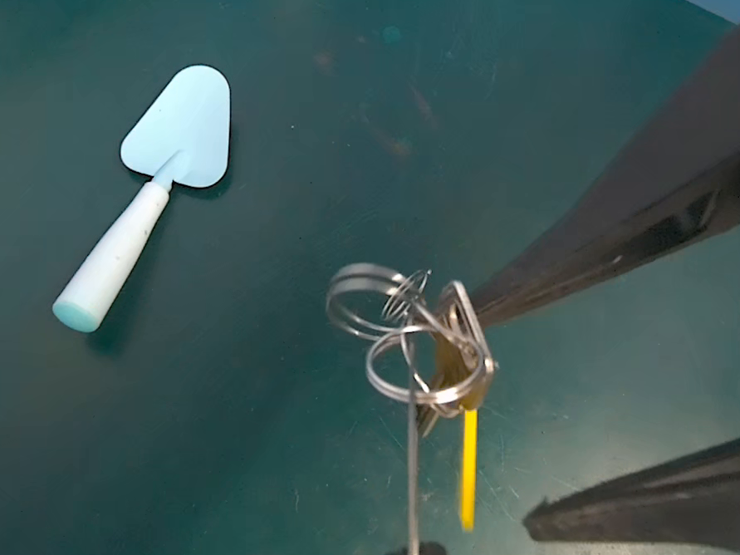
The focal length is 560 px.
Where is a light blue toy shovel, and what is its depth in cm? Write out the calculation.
Pixel: (178, 144)
Opposite edges: (52, 308), (228, 88)
Size in the image = sqrt((228 - 52)**2 + (308 - 88)**2) = 282 px
True size ~ 18.1 cm
Depth = focal length * true size / size in the image = 560 * 18.1 / 282 = 35.9 cm
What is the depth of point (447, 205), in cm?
41.4
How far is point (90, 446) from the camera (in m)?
0.307
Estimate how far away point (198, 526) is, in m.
0.297
